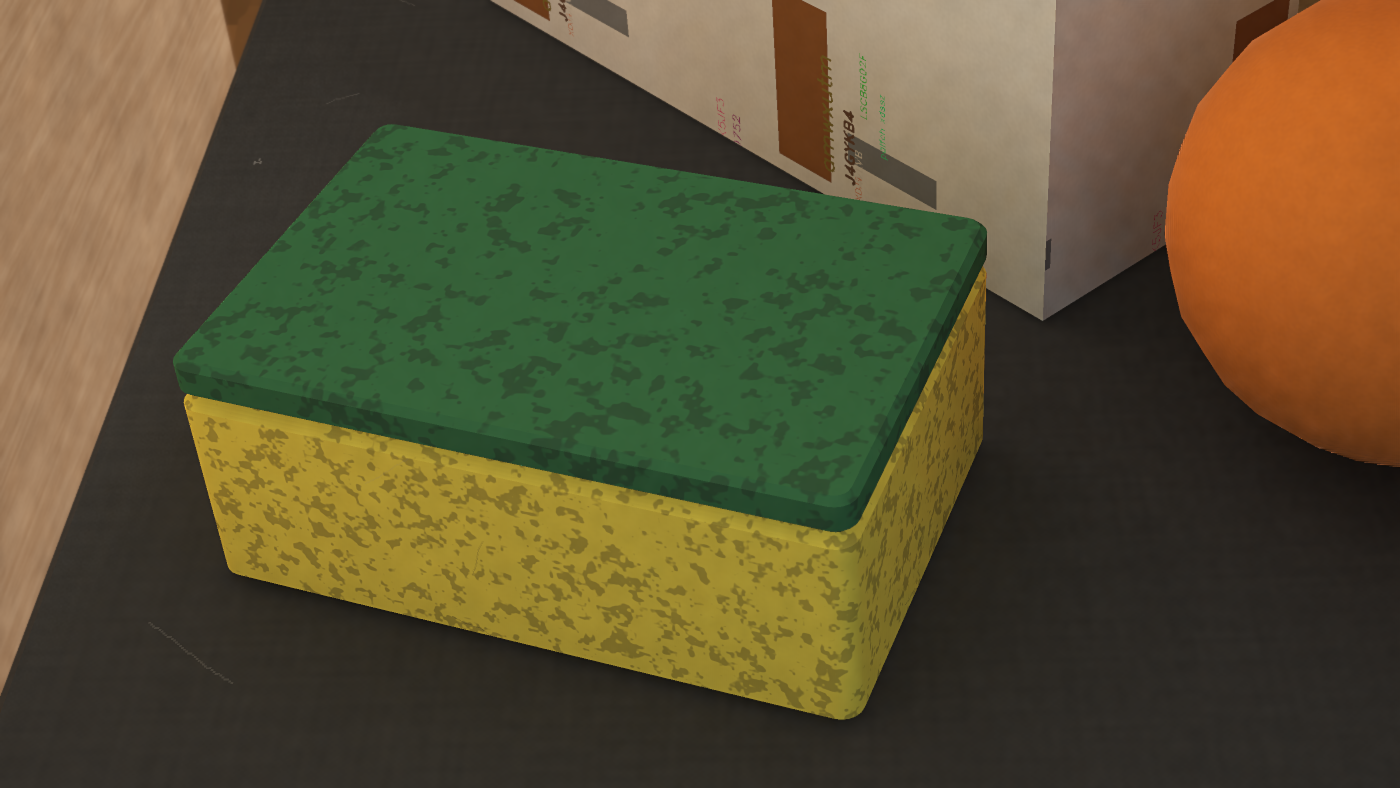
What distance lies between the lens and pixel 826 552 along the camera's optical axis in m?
0.27

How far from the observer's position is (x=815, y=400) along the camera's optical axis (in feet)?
0.93

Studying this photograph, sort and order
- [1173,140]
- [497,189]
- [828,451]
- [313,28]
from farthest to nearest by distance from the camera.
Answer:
[313,28], [1173,140], [497,189], [828,451]

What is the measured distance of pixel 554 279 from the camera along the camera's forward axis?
307 millimetres

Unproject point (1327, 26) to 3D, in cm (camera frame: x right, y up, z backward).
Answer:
(8.5, 5.0, -30.4)

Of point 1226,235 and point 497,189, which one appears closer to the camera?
point 1226,235

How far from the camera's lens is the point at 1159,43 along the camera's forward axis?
1.126ft

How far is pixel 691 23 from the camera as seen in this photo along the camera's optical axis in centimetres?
39.7

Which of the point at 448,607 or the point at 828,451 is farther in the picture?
the point at 448,607

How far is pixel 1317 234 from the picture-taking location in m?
0.29

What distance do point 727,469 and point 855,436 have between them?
0.02 metres

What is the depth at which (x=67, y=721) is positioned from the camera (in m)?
0.30

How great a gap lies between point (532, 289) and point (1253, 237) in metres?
0.10

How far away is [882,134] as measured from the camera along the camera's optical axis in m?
0.37

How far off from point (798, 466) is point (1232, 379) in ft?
0.25

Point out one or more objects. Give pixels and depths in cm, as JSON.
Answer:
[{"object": "sponge", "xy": [600, 409], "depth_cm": 28.4}]

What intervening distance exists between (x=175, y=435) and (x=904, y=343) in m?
0.12

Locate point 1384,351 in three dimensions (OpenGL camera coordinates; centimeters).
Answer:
(8.9, 0.6, -29.1)
